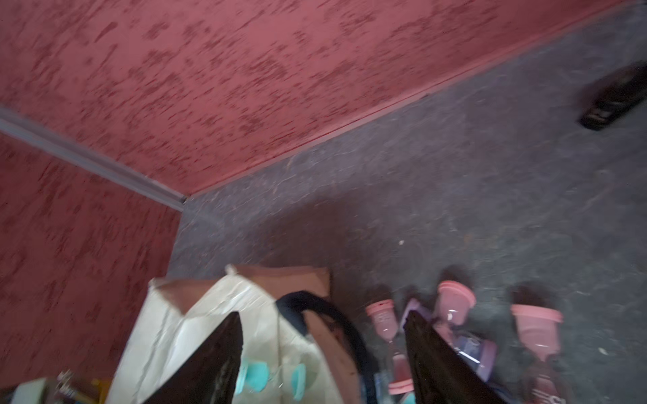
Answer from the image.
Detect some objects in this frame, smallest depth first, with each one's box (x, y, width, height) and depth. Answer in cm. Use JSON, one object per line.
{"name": "pink hourglass", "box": [511, 305, 60, 99], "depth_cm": 25.5}
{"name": "pink hourglass", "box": [366, 299, 47, 96], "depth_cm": 32.6}

